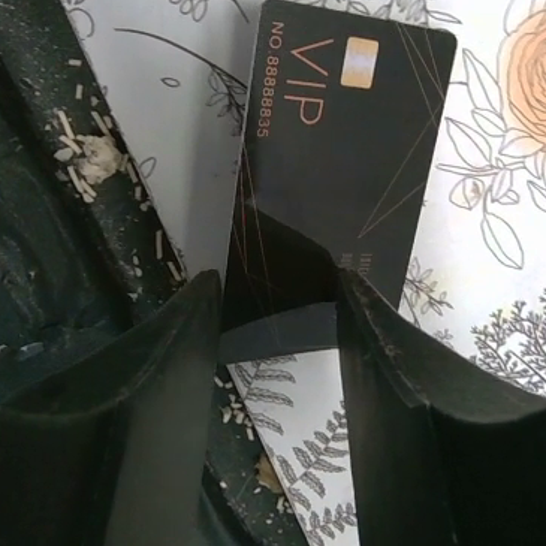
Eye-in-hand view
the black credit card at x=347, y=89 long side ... 6.9 cm.
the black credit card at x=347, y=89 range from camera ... 13.1 cm.
